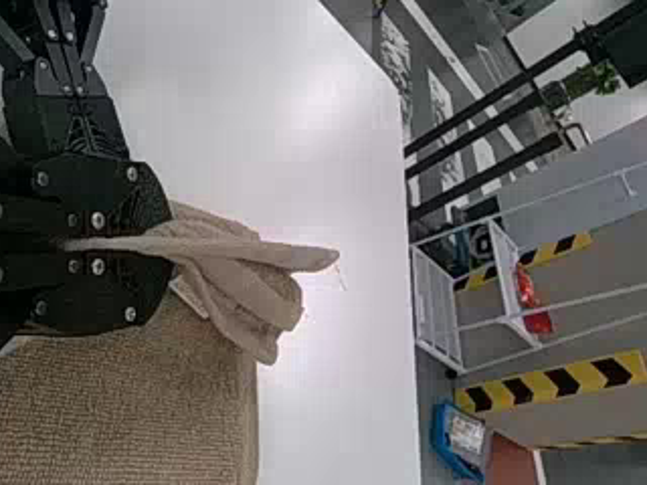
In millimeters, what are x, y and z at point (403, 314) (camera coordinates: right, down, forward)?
(86, 77, 474)

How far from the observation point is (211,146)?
14.65 inches

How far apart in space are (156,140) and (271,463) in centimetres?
24.4

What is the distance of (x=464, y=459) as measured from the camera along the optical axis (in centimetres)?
180.9

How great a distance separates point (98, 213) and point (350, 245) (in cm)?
31.0

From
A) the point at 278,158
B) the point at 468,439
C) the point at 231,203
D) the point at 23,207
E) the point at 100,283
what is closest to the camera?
the point at 23,207

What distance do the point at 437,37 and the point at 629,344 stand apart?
469.0 centimetres

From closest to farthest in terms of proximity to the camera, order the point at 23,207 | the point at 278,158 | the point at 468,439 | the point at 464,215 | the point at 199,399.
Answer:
the point at 23,207, the point at 199,399, the point at 278,158, the point at 468,439, the point at 464,215

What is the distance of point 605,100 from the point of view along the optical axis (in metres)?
8.761

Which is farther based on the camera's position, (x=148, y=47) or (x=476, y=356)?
(x=476, y=356)

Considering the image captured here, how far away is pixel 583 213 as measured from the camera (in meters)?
2.105

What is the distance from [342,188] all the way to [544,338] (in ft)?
5.723

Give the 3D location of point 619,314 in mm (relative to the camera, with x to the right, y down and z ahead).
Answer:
(1199, 291, 1769)

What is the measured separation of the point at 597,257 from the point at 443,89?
3.034 meters

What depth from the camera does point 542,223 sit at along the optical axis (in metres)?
2.224

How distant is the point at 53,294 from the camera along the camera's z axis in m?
0.150

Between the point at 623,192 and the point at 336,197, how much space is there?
205.5 centimetres

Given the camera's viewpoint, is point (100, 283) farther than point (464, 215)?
No

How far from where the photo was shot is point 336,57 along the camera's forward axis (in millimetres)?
632

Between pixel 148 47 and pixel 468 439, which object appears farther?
pixel 468 439

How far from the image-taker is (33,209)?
0.139 metres

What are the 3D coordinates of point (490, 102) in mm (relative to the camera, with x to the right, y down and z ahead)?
(717, -605, 1881)

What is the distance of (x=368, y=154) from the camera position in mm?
578
